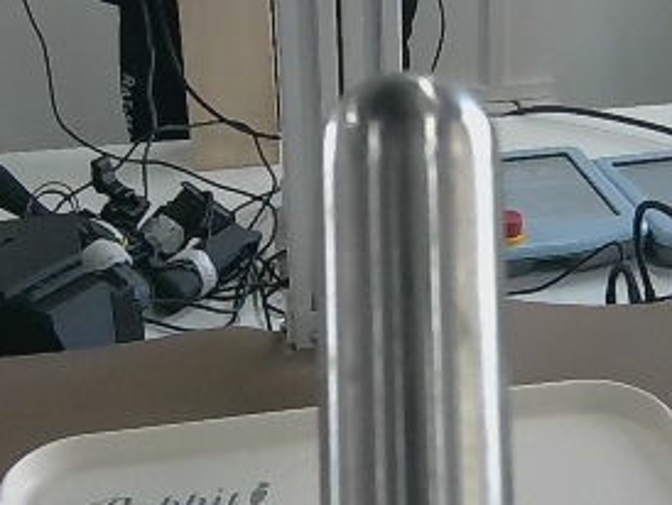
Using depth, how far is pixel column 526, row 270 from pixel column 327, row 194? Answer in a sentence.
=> The distance of pixel column 526, row 270 from pixel column 327, row 194 is about 82.2 cm.
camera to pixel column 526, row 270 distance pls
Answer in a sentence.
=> The estimated depth of pixel column 526, row 270 from the camera is 91.5 cm.
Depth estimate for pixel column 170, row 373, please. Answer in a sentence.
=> Relative to the camera, pixel column 170, row 373 sits at a depth of 60.8 cm.
